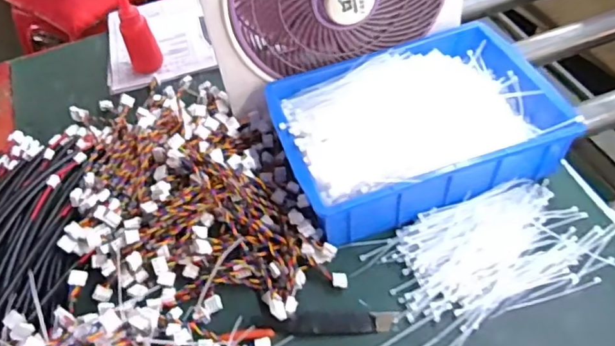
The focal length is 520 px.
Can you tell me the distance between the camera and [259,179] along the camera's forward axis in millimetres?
592

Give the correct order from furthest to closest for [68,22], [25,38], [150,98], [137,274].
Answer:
[25,38]
[68,22]
[150,98]
[137,274]

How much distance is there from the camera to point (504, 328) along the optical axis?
510 mm

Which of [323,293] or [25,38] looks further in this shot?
[25,38]

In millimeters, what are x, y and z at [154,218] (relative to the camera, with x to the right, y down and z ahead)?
(-171, 49, 568)

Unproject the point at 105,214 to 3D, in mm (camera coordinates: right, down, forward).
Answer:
(-227, 47, 573)

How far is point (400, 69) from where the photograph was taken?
2.033 ft

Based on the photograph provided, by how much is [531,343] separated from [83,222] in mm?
474

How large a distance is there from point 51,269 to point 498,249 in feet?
1.541

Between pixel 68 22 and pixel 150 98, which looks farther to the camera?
pixel 68 22

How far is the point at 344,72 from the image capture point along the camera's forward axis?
629mm

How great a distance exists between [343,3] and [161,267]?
34.7 cm

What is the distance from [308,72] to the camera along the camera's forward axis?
632 mm

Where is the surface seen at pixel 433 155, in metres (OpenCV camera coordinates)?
(0.136, -0.020, 0.571)

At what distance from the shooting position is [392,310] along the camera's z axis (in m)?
0.525

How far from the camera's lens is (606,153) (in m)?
0.934

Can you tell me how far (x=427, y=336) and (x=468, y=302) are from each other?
5.4 centimetres

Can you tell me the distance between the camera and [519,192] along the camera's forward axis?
586mm

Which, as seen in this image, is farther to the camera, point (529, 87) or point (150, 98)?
point (150, 98)

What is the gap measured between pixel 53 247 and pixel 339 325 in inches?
12.46

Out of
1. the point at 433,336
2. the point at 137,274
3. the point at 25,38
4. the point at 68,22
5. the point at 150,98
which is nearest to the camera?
the point at 433,336

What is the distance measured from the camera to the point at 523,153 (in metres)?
0.556

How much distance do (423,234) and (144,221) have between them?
0.304 meters
